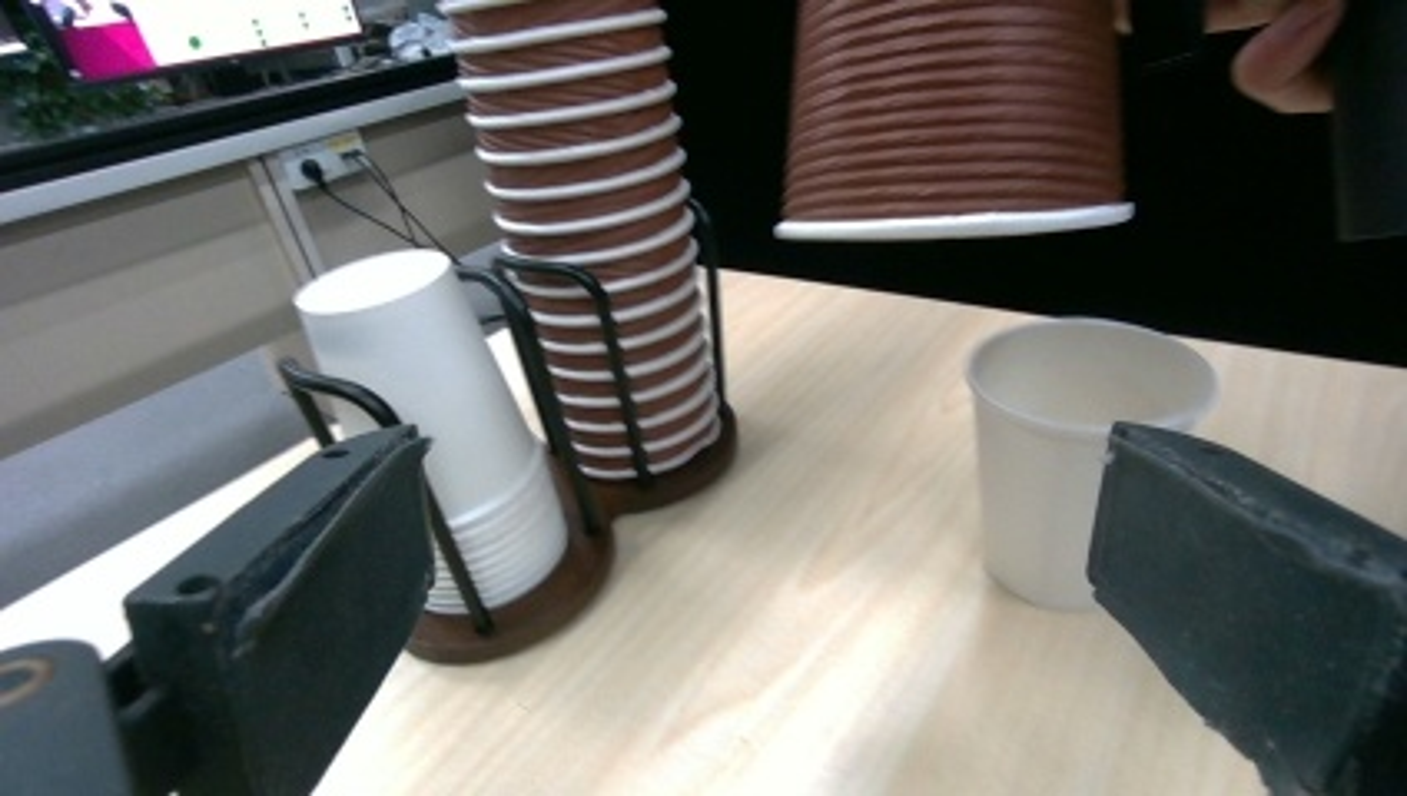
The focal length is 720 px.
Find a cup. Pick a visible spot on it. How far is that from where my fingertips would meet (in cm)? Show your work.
Where the fingertips would meet: at (764, 446), depth ≈ 11.4 cm
Cup: at (1066, 373), depth ≈ 27.3 cm
Forward = object depth − fingertip depth = 27.3 − 11.4 = 15.9 cm
Right of the fingertips ≈ 12.9 cm
Down from the fingertips ≈ -1.7 cm
Total distance = √(forward² + right² + down²) = √(15.9² + 12.9² + (-1.7)²) = 20.5 cm
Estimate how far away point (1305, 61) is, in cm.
17.4
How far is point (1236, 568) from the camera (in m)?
0.069
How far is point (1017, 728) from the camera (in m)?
0.235
